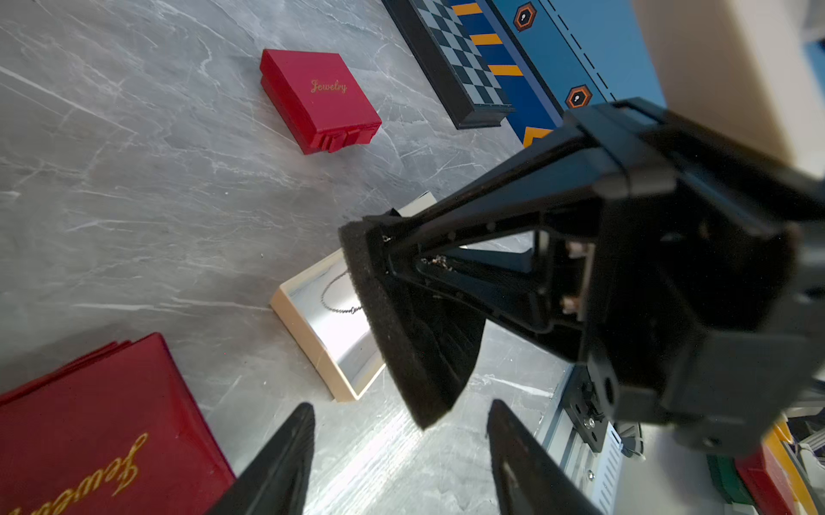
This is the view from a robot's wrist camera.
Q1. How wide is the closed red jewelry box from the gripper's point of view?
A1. 86 mm.

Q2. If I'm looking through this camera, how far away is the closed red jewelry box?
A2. 263 mm.

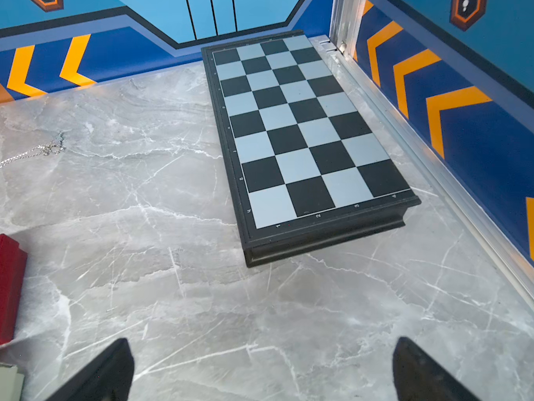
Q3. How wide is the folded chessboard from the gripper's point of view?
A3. 155 mm.

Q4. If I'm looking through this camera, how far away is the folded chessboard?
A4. 278 mm.

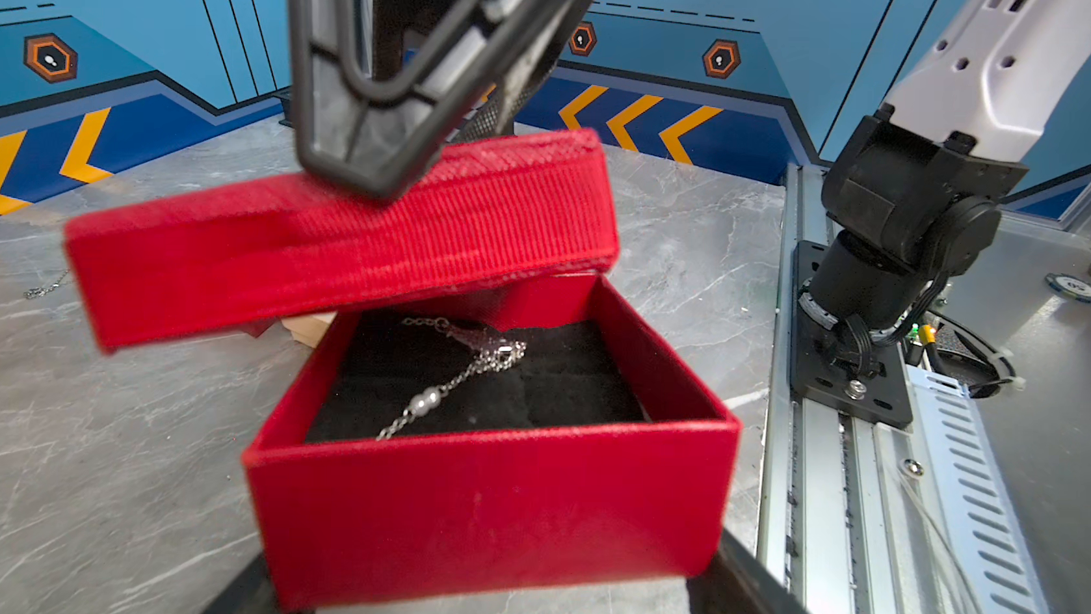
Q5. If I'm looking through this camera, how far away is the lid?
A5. 68 mm.

